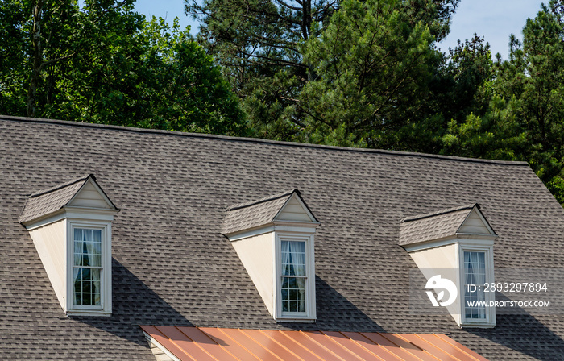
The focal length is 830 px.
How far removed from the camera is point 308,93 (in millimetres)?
42406

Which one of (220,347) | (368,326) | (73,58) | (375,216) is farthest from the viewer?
(73,58)

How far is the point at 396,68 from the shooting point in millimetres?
41812

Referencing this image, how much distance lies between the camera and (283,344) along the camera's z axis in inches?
617

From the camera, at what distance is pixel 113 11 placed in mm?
38188

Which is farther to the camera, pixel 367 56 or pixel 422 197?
pixel 367 56

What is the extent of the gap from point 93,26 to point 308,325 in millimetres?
24035

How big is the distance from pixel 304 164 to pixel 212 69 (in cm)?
1762

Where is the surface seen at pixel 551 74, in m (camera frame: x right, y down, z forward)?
(14.61, -5.74, 45.12)

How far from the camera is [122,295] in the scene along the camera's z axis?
1555 centimetres

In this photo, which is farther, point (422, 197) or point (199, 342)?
point (422, 197)

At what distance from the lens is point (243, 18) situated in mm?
49531

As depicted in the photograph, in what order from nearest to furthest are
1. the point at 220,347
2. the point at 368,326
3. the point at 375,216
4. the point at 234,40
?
the point at 220,347
the point at 368,326
the point at 375,216
the point at 234,40

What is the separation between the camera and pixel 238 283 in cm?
1730

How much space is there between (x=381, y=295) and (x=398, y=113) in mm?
25800

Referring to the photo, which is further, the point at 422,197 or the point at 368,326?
the point at 422,197

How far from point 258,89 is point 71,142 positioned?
26.9m

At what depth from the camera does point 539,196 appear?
24109 mm

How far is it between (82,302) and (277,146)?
27.9 feet

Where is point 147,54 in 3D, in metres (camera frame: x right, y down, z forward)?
(-6.08, -5.71, 37.72)

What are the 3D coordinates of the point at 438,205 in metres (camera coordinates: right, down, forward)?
(4.14, 0.65, 22.00)

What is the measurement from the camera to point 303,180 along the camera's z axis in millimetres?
20984

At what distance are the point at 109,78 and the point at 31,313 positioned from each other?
24.0 metres
